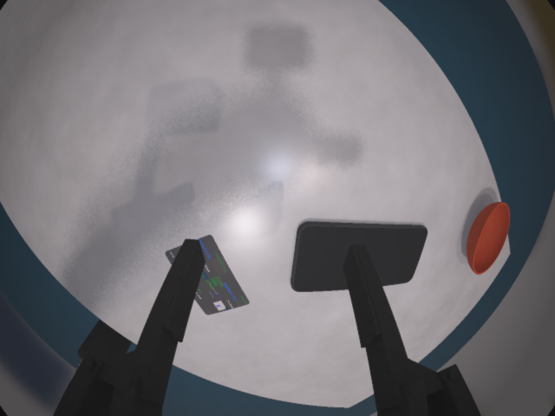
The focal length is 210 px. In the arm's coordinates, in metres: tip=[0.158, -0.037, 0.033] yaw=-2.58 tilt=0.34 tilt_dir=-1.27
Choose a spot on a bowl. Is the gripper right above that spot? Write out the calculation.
Bowl: at (488, 237)
Going straight down, the gripper lands at: (266, 201)
Offset right in the picture ≈ 0.346 m
Offset up in the picture ≈ -0.049 m
Picture right, in the arm's axes = (cos(yaw), sin(yaw)) = (cos(-2.58), sin(-2.58)) = (-0.846, -0.533)
Picture up, in the arm's axes = (-sin(yaw), cos(yaw)) = (0.533, -0.846)
Move = offset right × picture right + offset up × picture up = 0.346 × (-0.846, -0.533) + (-0.049) × (0.533, -0.846) = (-0.319, -0.143) m
Target = tip + move = (0.158, -0.037) + (-0.319, -0.143) = (-0.161, -0.180) m
Length of the move = √((-0.319)² + (-0.143)²) = 0.350 m
Lined up (within 0.02 m)? 0.350 ≥ 0.02, so no
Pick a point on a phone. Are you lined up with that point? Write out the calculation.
Phone: at (334, 243)
Going straight down, the gripper lands at: (266, 201)
Offset right in the picture ≈ 0.062 m
Offset up in the picture ≈ -0.035 m
Picture right, in the arm's axes = (cos(yaw), sin(yaw)) = (cos(-2.58), sin(-2.58)) = (-0.846, -0.533)
Picture up, in the arm's axes = (-sin(yaw), cos(yaw)) = (0.533, -0.846)
Move = offset right × picture right + offset up × picture up = 0.062 × (-0.846, -0.533) + (-0.035) × (0.533, -0.846) = (-0.071, -0.003) m
Target = tip + move = (0.158, -0.037) + (-0.071, -0.003) = (0.087, -0.040) m
Length of the move = √((-0.071)² + (-0.003)²) = 0.071 m
Lined up (within 0.02 m)? 0.071 ≥ 0.02, so no
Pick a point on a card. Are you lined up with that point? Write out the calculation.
Card: at (215, 280)
Going straight down, the gripper lands at: (266, 201)
Offset right in the picture ≈ -0.049 m
Offset up in the picture ≈ -0.079 m
Picture right, in the arm's axes = (cos(yaw), sin(yaw)) = (cos(-2.58), sin(-2.58)) = (-0.846, -0.533)
Picture up, in the arm's axes = (-sin(yaw), cos(yaw)) = (0.533, -0.846)
Move = offset right × picture right + offset up × picture up = -0.049 × (-0.846, -0.533) + (-0.079) × (0.533, -0.846) = (-0.001, 0.093) m
Target = tip + move = (0.158, -0.037) + (-0.001, 0.093) = (0.157, 0.056) m
Length of the move = √((-0.001)² + 0.093²) = 0.093 m
Lined up (within 0.02 m)? 0.093 ≥ 0.02, so no
